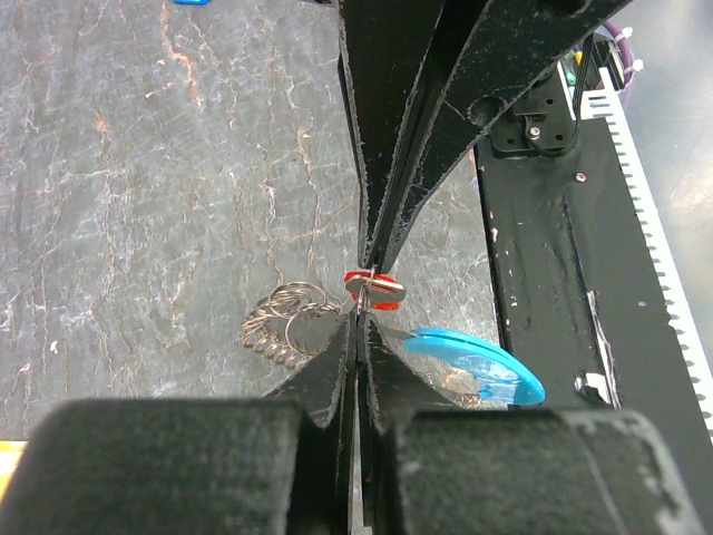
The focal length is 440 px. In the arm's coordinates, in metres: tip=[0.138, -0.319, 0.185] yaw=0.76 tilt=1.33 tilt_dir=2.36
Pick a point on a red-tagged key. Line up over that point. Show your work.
Red-tagged key: at (373, 288)
Going straight down, the gripper lands at: (395, 401)
Error right in the picture ≈ 0.006 m (measured in the arm's xy plane; from this camera angle, the point appears left of the landing spot)
Error up in the picture ≈ 0.014 m
Picture right, in the arm's axes = (cos(yaw), sin(yaw)) = (cos(0.76), sin(0.76)) = (0.725, 0.689)
Picture up, in the arm's axes = (-sin(yaw), cos(yaw)) = (-0.689, 0.725)
Move = error right * picture right + error up * picture up = 0.006 * (0.725, 0.689) + 0.014 * (-0.689, 0.725) = (-0.005, 0.014) m
New position = tip + move = (0.138, -0.319) + (-0.005, 0.014) = (0.133, -0.305) m
Distance to move = sqrt((-0.005)^2 + 0.014^2) = 0.015 m
Lined up already (within 0.02 m)? 0.015 < 0.02, so yes
